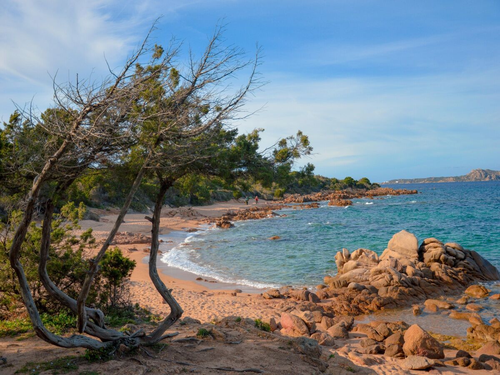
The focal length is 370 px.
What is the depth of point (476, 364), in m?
8.258
